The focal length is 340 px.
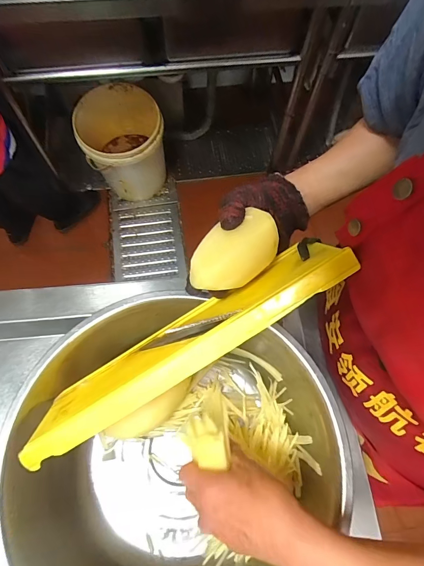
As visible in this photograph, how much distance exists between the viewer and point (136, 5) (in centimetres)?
82.9

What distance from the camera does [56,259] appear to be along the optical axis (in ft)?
5.122

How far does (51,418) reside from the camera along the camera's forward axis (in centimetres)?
33.5

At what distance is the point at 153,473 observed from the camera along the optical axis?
1.442 feet

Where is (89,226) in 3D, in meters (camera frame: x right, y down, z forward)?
(-0.548, -0.252, 1.499)

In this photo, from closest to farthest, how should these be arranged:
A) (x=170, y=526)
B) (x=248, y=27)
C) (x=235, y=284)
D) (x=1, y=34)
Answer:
1. (x=235, y=284)
2. (x=170, y=526)
3. (x=1, y=34)
4. (x=248, y=27)

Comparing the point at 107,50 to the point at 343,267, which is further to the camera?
the point at 107,50

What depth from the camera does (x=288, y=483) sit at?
0.398 metres

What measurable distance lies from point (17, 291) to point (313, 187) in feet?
1.432

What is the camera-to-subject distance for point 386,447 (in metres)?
0.372

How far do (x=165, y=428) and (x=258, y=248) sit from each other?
28.2 cm

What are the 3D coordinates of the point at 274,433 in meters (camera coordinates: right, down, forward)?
(0.078, 0.187, 0.416)

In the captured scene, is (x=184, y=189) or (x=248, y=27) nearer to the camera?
(x=248, y=27)

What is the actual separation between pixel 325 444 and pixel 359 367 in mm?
115

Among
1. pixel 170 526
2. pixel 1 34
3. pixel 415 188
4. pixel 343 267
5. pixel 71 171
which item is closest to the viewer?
pixel 415 188

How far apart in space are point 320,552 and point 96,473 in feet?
1.009

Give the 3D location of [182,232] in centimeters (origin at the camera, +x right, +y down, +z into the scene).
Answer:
(-13.7, -23.1, 154.4)

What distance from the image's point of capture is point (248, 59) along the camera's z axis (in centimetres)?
111.9

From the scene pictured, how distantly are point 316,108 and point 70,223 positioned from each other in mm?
1107

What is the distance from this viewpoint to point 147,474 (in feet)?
1.442

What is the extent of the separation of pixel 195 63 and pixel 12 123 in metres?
0.614

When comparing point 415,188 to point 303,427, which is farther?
point 303,427

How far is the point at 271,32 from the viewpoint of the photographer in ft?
3.319
